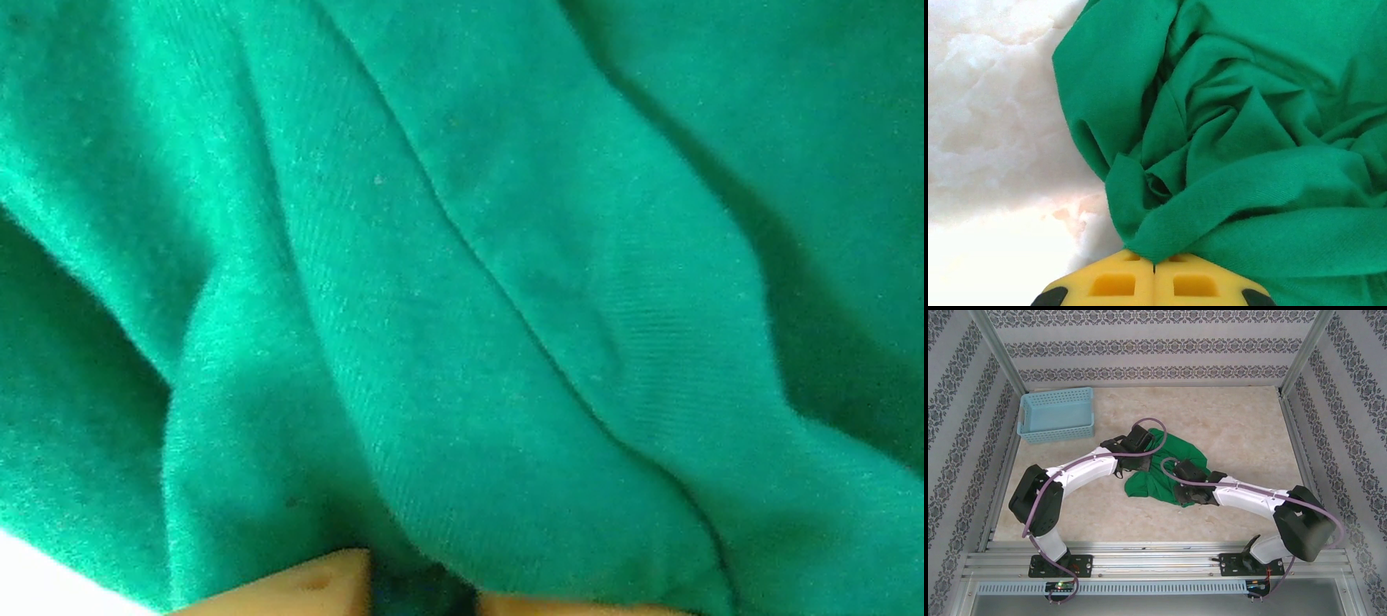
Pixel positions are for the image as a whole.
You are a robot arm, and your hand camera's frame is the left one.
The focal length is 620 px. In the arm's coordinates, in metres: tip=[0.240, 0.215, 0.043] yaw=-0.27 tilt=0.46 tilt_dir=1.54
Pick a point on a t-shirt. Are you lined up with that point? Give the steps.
T-shirt: at (469, 198)
Where the gripper would land: (425, 579)
Offset right in the image ≈ 0.008 m
Offset up in the image ≈ 0.051 m
Image right, in the arm's axes = (cos(yaw), sin(yaw)) = (cos(-0.27), sin(-0.27)) = (0.964, -0.267)
Image up, in the arm's axes = (-sin(yaw), cos(yaw)) = (0.267, 0.964)
Move = offset right × image right + offset up × image up = 0.008 × (0.964, -0.267) + 0.051 × (0.267, 0.964) = (0.021, 0.047) m
Target = tip + move = (0.240, 0.215) + (0.021, 0.047) = (0.261, 0.262) m
Length of the move = √(0.021² + 0.047²) = 0.051 m
Lined up (within 0.02 m)? 0.051 ≥ 0.02, so no
